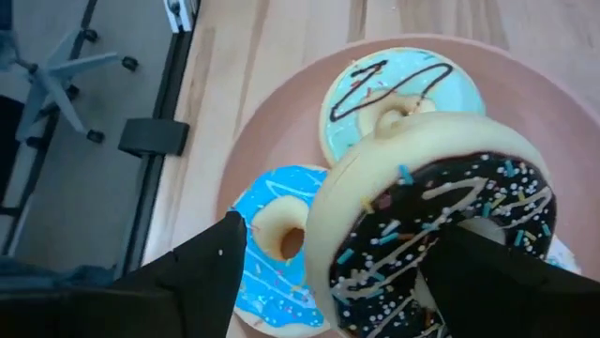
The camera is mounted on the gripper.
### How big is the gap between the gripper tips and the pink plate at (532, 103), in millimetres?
The gap is 113 mm.

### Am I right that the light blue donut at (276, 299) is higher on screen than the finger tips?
No.

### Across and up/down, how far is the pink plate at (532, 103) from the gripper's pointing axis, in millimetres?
Move the gripper 96 mm to the right and 37 mm up.

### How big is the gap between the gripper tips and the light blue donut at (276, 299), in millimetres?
The gap is 40 mm.

